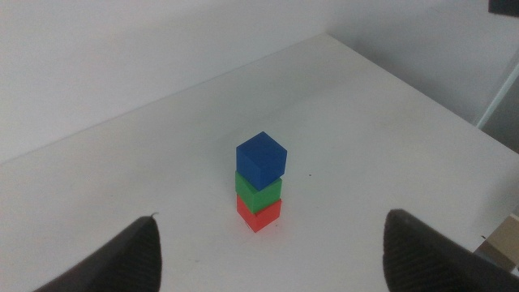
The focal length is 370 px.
Q1. If you convert top-origin pixel y to y-up coordinates using y' = height - y, which has the smaller y', the blue cube near (260, 153) or the green cube near (258, 199)?
A1. The green cube

Q2. Moving your eyes downward from the top of the picture, which do you hit first: the green cube near (258, 199) or the blue cube near (260, 153)?
A2. The blue cube

